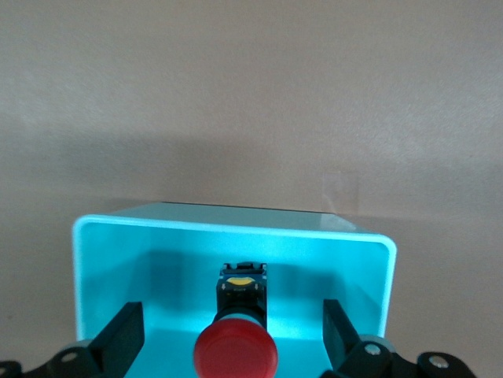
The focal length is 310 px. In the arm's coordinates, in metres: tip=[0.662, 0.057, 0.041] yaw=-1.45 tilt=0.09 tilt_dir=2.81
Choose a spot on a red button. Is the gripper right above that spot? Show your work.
Red button: at (234, 348)
Where the gripper would land: (234, 307)
Gap right in the image ≈ 0.004 m
Gap up in the image ≈ -0.002 m
Image right, in the arm's axes = (cos(yaw), sin(yaw)) = (cos(-1.45), sin(-1.45)) = (0.121, -0.993)
Image up, in the arm's axes = (-sin(yaw), cos(yaw)) = (0.993, 0.121)
Move = gap right · image right + gap up · image up = 0.004 · (0.121, -0.993) + (-0.002) · (0.993, 0.121) = (-0.002, -0.004) m
Target = tip + move = (0.662, 0.057) + (-0.002, -0.004) = (0.660, 0.053) m
Length of the move = √((-0.002)² + (-0.004)²) = 0.004 m
Lined up (within 0.02 m)? 0.004 < 0.02, so yes
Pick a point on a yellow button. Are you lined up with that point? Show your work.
Yellow button: at (240, 281)
Where the gripper would land: (234, 307)
Gap right in the image ≈ 0.004 m
Gap up in the image ≈ 0.013 m
Image right, in the arm's axes = (cos(yaw), sin(yaw)) = (cos(-1.45), sin(-1.45)) = (0.121, -0.993)
Image up, in the arm's axes = (-sin(yaw), cos(yaw)) = (0.993, 0.121)
Move = gap right · image right + gap up · image up = 0.004 · (0.121, -0.993) + 0.013 · (0.993, 0.121) = (0.013, -0.002) m
Target = tip + move = (0.662, 0.057) + (0.013, -0.002) = (0.675, 0.055) m
Length of the move = √(0.013² + (-0.002)²) = 0.013 m
Lined up (within 0.02 m)? 0.013 < 0.02, so yes
